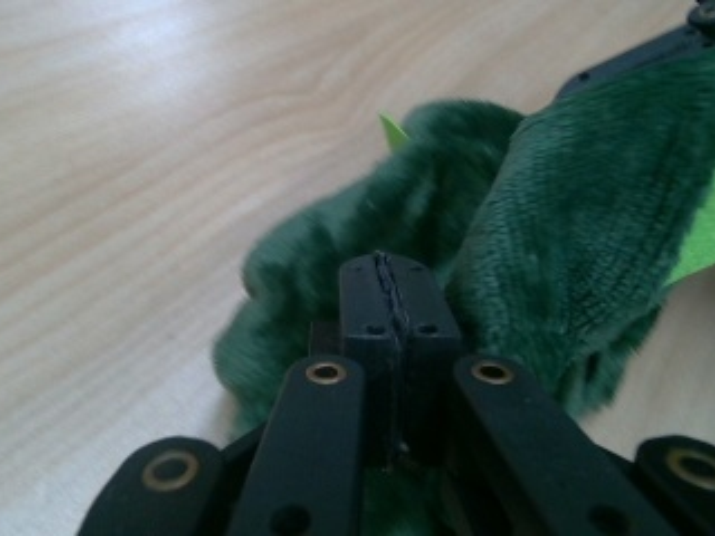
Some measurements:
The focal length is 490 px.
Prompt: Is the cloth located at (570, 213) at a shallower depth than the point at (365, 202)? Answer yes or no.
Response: Yes.

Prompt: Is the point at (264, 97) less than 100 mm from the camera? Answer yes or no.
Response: No.

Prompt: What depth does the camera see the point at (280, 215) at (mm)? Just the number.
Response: 195

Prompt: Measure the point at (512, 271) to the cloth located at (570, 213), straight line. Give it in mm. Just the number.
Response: 18

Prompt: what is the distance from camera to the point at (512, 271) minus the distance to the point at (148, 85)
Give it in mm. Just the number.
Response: -116

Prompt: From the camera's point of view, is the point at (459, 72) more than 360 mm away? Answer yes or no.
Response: No.

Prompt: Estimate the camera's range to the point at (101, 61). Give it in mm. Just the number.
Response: 210

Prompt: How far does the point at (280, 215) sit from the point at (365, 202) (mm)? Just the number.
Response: 77

